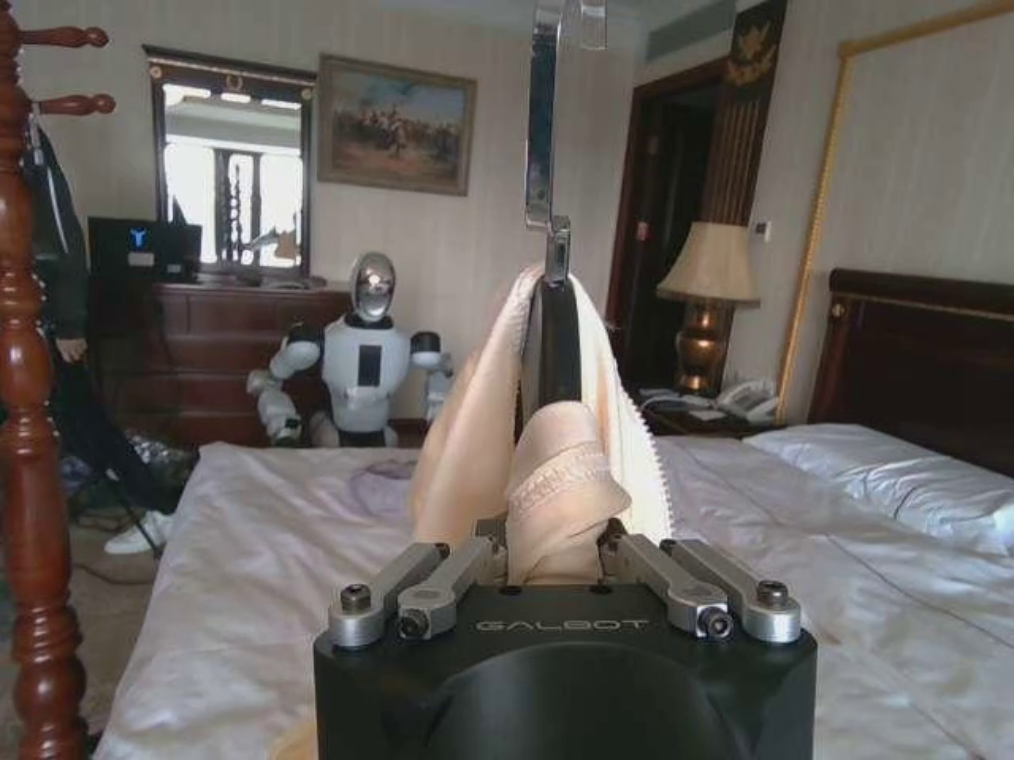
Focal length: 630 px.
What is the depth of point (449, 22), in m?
3.239
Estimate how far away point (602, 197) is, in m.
3.774
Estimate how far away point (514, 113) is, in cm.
347.6
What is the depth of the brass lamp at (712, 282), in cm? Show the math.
Actual size ~ 60.8 cm
Edge pixels: (678, 359), (738, 225)
Size in pixels = sqrt((738 - 678)**2 + (359 - 225)**2) = 147 px
Distance = focal length * actual size / size in pixels = 630 * 60.8 / 147 = 260.6 cm
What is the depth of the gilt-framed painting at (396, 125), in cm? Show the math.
Actual size ~ 78.6 cm
Edge pixels: (321, 118), (471, 133)
Size in pixels = sqrt((471 - 321)**2 + (133 - 118)**2) = 151 px
Distance = focal length * actual size / size in pixels = 630 * 78.6 / 151 = 327.9 cm
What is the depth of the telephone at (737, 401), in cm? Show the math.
Actual size ~ 22.5 cm
Edge pixels: (716, 401), (777, 401)
Size in pixels = 777 - 716 = 61 px
Distance = focal length * actual size / size in pixels = 630 * 22.5 / 61 = 232.4 cm
